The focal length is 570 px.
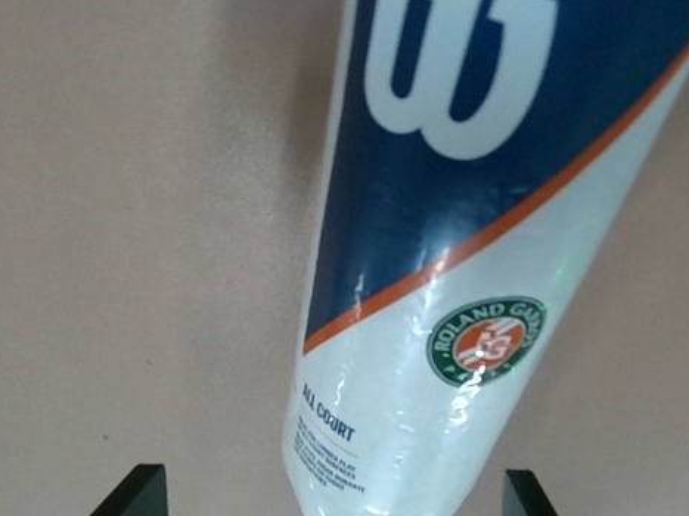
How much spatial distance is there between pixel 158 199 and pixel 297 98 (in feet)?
0.217

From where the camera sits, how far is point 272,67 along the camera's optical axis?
0.175m

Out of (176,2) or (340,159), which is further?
(176,2)

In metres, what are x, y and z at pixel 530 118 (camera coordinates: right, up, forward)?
(0.033, 0.025, 0.100)

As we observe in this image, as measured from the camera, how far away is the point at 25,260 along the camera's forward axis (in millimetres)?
234

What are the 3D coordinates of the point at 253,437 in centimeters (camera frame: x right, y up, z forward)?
(-4.6, -9.0, 28.5)

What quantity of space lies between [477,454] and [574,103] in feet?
0.361

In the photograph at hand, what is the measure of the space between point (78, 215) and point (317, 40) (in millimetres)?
114

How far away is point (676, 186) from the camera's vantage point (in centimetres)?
18.0

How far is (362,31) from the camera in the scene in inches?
4.45

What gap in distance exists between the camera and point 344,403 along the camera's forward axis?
0.158m

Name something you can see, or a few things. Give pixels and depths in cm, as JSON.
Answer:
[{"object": "can", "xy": [486, 221], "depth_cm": 11.3}]

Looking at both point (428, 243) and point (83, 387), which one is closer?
point (428, 243)

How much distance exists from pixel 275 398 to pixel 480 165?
187mm

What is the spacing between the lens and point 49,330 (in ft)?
0.845

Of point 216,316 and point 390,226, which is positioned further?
point 216,316

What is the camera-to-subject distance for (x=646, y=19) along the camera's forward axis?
91mm

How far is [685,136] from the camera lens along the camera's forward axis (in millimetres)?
170
